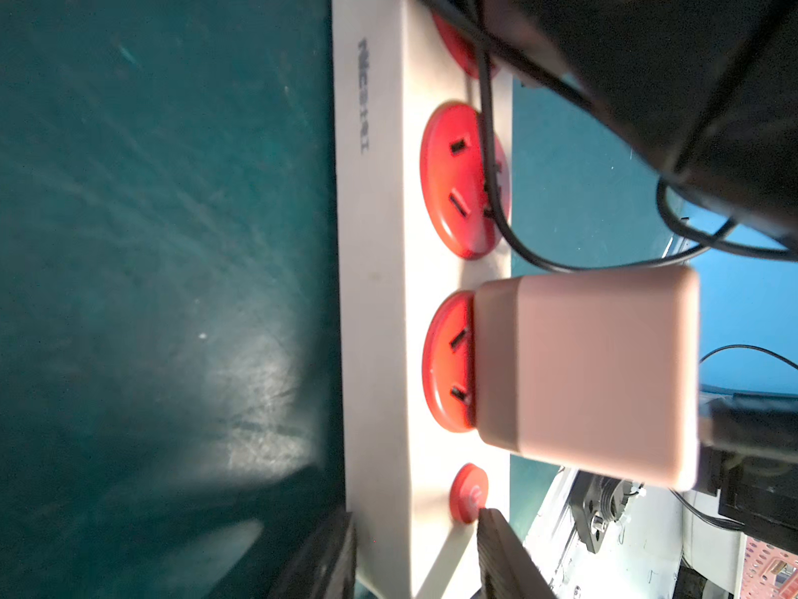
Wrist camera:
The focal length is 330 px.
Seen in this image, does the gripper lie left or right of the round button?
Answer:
left
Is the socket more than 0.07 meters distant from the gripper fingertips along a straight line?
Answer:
Nope
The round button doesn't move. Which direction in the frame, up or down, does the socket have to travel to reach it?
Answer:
down
